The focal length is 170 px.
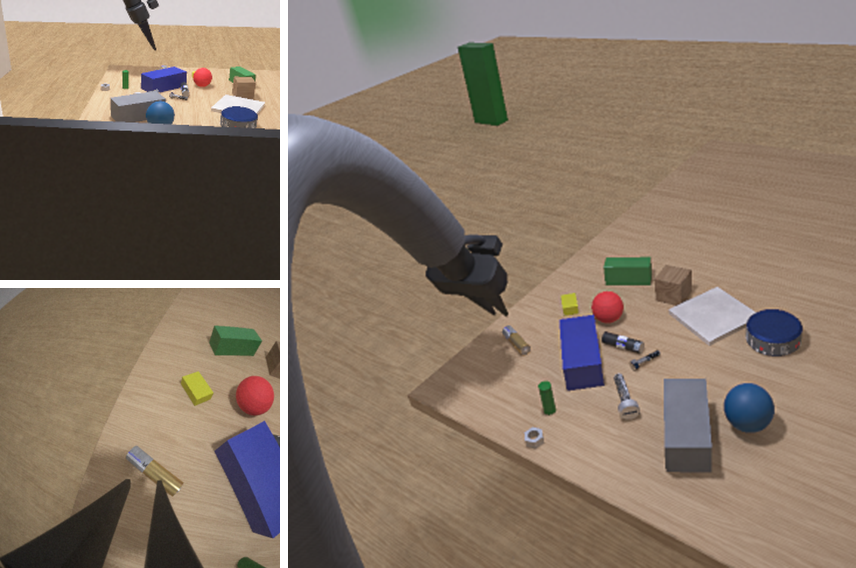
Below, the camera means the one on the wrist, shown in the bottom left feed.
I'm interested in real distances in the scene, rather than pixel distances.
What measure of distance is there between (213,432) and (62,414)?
1056mm

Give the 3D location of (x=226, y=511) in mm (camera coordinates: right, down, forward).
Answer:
(101, 105, 173)

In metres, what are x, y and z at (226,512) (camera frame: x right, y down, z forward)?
(0.101, 0.106, 0.173)

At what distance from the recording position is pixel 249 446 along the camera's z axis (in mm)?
155

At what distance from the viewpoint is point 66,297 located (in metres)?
1.812

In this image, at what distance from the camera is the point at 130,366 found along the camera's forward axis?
1153mm

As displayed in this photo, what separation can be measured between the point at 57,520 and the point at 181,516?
935 millimetres

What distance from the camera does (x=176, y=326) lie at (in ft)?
0.982

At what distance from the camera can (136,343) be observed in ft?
4.075

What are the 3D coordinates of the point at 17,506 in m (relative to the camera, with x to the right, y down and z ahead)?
(-0.822, 0.522, 0.858)

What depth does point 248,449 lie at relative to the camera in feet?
0.503

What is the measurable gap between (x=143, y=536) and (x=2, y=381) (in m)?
1.862

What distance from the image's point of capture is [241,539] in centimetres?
15.6

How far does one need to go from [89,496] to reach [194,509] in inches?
5.06

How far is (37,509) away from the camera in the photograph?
0.849 metres

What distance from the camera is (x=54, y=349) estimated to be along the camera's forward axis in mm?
1338

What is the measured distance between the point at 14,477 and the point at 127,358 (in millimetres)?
1182

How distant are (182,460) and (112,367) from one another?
1.102m
